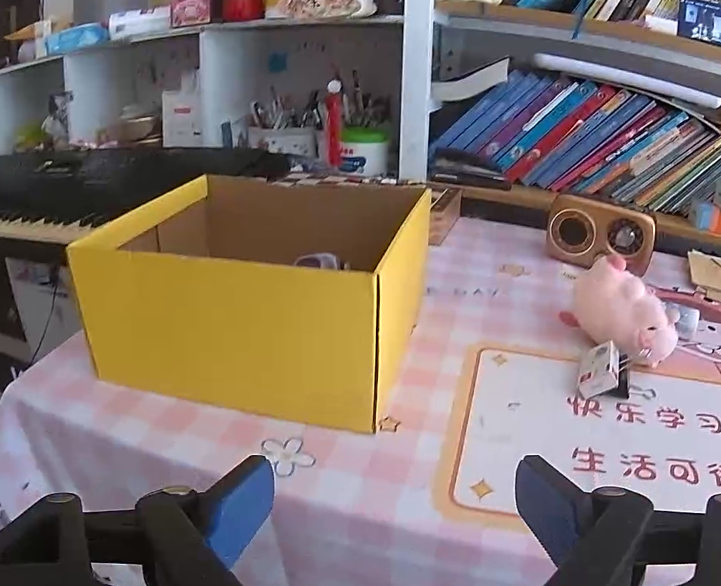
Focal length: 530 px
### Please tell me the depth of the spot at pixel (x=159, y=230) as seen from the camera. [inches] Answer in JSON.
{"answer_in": 18.4}

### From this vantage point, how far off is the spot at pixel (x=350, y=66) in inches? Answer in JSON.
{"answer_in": 41.1}

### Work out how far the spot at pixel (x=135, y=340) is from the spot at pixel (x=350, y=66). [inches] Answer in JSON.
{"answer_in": 33.5}

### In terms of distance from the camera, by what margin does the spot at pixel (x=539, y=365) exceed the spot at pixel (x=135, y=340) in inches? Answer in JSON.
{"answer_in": 2.4}

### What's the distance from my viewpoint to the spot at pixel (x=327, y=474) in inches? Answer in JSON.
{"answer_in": 12.6}

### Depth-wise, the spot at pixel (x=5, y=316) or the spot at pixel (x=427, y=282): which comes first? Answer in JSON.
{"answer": "spot at pixel (x=427, y=282)"}

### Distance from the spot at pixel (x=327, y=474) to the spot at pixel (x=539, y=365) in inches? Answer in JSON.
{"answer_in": 8.4}

